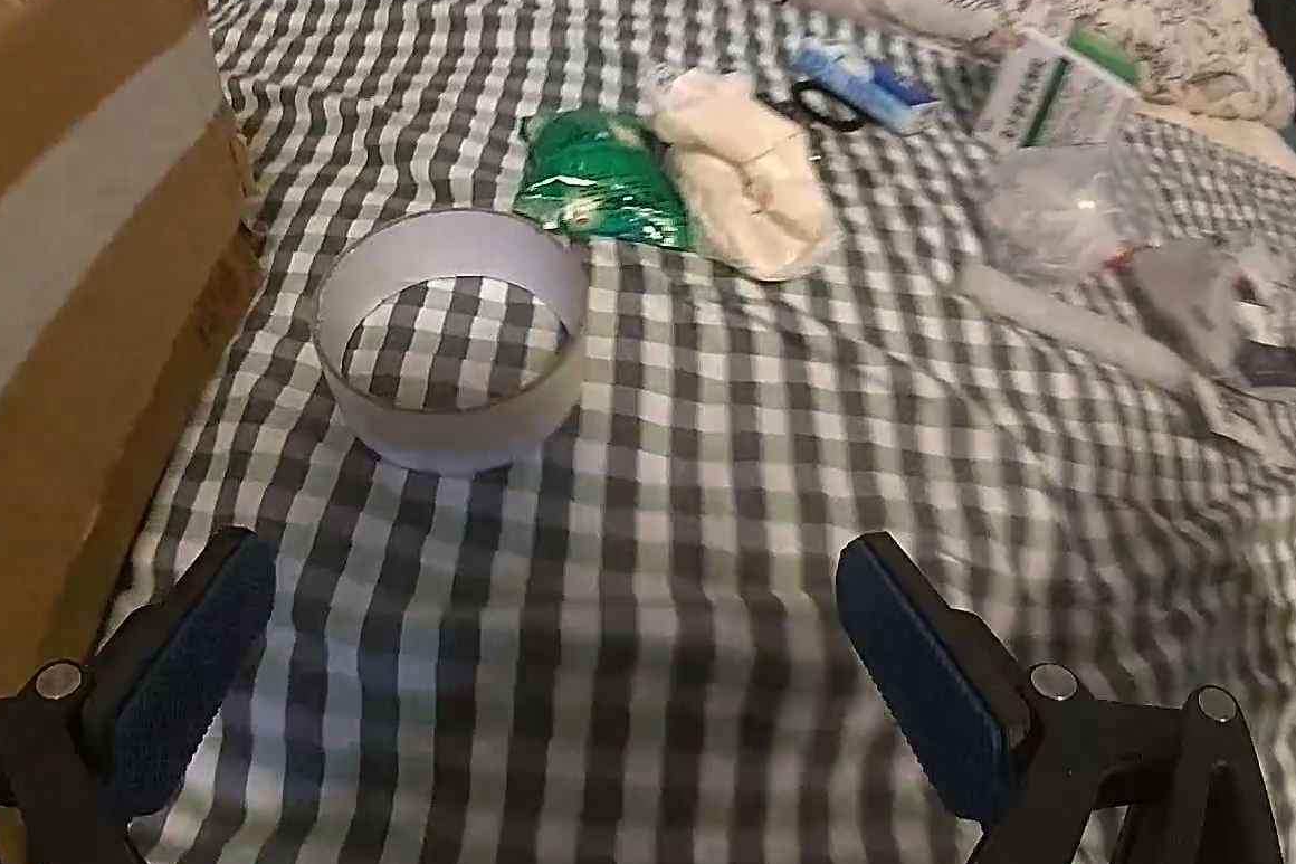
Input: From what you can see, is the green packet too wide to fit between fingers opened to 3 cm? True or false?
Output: true
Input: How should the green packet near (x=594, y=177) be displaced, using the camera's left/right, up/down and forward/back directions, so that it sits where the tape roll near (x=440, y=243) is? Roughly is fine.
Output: 5 cm left, then 3 cm down, then 2 cm back
